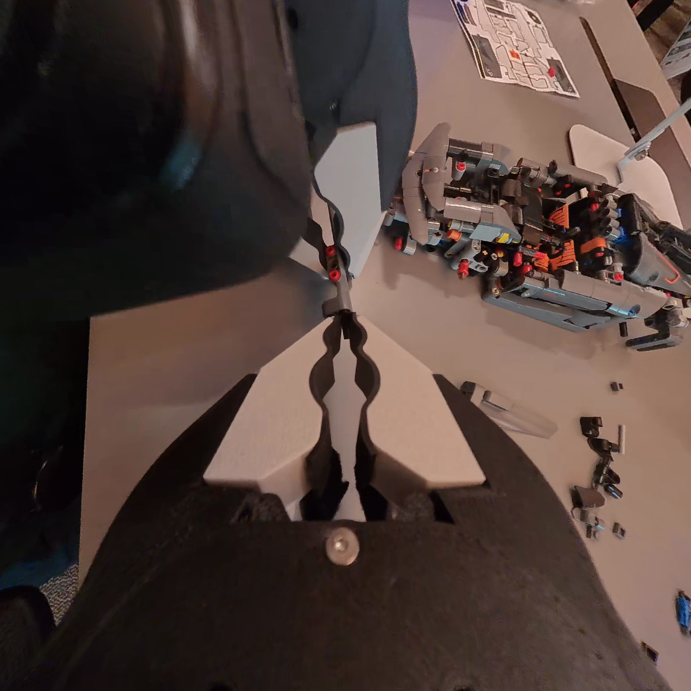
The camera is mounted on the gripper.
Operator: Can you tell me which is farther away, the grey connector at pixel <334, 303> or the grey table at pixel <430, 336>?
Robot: The grey table
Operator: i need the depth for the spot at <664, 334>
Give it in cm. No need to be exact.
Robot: 24 cm
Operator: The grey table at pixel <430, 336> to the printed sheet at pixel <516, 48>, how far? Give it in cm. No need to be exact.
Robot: 41 cm
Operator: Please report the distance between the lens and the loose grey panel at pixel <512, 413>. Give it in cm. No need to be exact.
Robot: 21 cm
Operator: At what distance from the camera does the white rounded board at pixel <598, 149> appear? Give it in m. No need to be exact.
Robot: 0.34 m
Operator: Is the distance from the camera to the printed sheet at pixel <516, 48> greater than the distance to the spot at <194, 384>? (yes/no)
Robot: Yes
